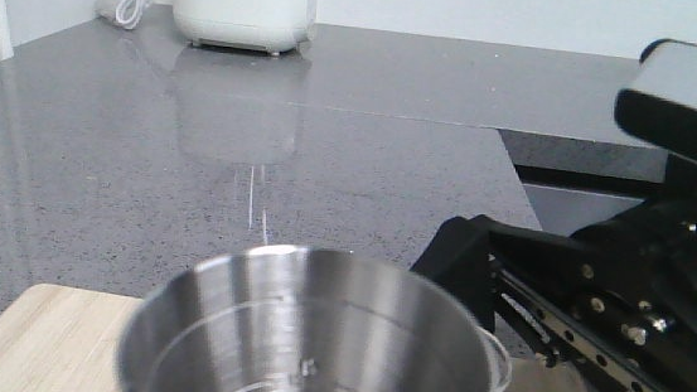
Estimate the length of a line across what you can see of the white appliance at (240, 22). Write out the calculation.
Actual size ≈ 20.5 cm
Endpoints: (175, 22), (313, 22)
Size in the image = 313 - 175 = 138 px
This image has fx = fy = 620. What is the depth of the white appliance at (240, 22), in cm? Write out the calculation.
Depth = focal length · actual size / size in the image = 620 · 20.5 / 138 = 92.1 cm
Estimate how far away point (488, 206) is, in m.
0.51
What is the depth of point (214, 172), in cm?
52.4
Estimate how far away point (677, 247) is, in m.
0.21
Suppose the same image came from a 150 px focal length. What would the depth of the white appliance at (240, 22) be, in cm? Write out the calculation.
Depth = focal length · actual size / size in the image = 150 · 20.5 / 138 = 22.3 cm
